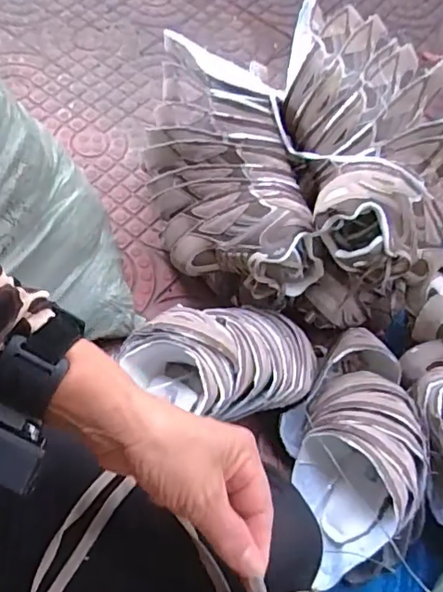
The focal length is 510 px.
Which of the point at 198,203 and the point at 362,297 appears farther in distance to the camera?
the point at 362,297

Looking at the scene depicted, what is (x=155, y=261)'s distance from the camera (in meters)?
1.037

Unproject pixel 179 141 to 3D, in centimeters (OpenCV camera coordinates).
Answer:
(-7.1, -24.1, 83.4)

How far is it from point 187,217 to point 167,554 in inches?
21.93

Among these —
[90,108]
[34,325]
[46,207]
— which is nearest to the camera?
[34,325]

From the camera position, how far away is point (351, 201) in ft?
2.374

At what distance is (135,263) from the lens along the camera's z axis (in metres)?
1.035

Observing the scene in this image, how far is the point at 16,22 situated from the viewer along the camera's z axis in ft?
4.409

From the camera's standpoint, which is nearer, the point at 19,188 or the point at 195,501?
the point at 195,501

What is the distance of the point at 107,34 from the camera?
4.476 ft

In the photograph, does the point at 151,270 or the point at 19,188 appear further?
the point at 151,270

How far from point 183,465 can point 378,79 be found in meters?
0.714

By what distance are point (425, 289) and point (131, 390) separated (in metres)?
0.723

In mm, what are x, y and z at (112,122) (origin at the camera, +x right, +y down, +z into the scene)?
(-259, -399, 1215)

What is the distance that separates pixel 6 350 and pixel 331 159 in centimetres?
64.9

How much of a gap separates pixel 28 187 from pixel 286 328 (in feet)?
1.466

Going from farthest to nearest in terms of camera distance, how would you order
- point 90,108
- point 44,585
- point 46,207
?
point 90,108
point 46,207
point 44,585

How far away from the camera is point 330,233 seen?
0.786 meters

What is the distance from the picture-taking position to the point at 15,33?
52.12 inches

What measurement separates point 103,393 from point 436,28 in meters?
1.610

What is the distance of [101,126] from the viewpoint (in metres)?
1.200

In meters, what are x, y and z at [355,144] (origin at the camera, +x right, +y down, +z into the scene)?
(0.190, -0.216, 0.788)

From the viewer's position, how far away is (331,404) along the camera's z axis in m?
0.804
